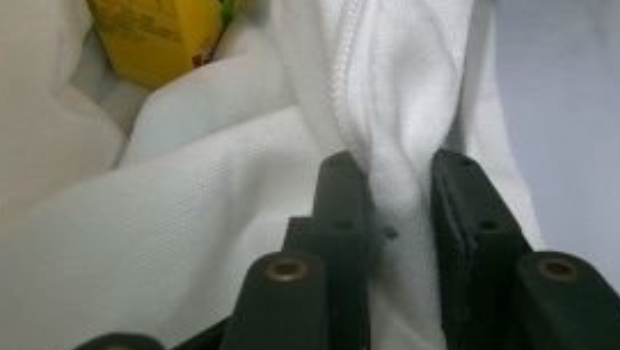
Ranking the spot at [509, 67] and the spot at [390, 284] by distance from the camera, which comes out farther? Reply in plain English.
Of the two, the spot at [509, 67] and the spot at [390, 284], the farther is the spot at [509, 67].
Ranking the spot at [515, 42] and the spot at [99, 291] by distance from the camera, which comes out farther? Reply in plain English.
Of the two, the spot at [515, 42] and the spot at [99, 291], the farther is the spot at [515, 42].
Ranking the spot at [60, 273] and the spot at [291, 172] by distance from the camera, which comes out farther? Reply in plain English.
Of the two, the spot at [60, 273] and the spot at [291, 172], the farther is the spot at [291, 172].
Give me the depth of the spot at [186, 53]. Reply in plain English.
The image puts the spot at [186, 53] at a depth of 168 millimetres.
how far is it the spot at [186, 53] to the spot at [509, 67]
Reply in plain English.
From the spot at [186, 53] to the spot at [509, 67] it is 142 millimetres.
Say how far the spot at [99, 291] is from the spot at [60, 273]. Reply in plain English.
Between the spot at [99, 291] and the spot at [60, 273], the distance is 8 millimetres.
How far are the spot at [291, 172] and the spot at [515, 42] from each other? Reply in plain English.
The distance of the spot at [291, 172] from the spot at [515, 42] is about 153 millimetres.
